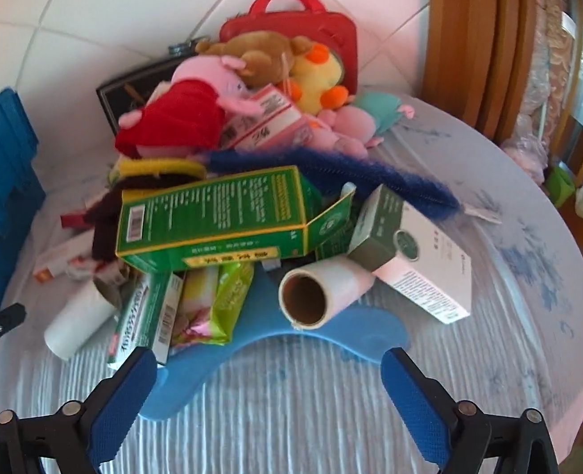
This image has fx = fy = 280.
Operator: If I'm looking through this camera, how far away is the red dress at pixel [185, 112] (cm)?
Robot: 24.0
Operator: Camera-to-round table at pixel [475, 348] range (cm)?
Robot: 22.9
Operator: Checking: how far is the brown bear at pixel [261, 54] from my camera right now (cm)?
Robot: 31.0
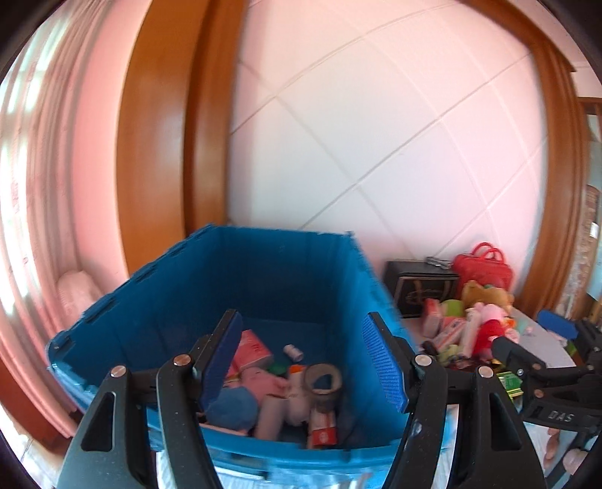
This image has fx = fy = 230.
Operator: If I'm looking through this camera, how far away is the tape roll at pixel [323, 379] (cm)?
Robot: 41.4
Operator: Camera-to-blue plastic crate at pixel [263, 271] range (cm)?
Robot: 66.2
Operator: Checking: how far is the blue cap at pixel [232, 407] from my camera right now (cm)?
Robot: 32.0
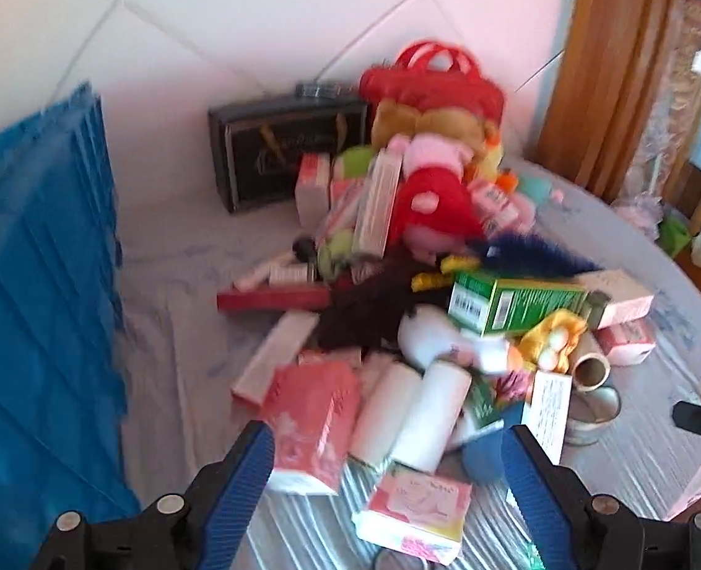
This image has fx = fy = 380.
Operator: If I'm looking through this camera, how far away is the red bag at pixel [435, 80] (cm)?
Robot: 64.5
Operator: Camera-to-black box at pixel [287, 151] range (cm)?
Robot: 63.3
Operator: Checking: how far is the pink tissue pack at pixel [311, 430] from my camera right now (cm)?
Robot: 29.2
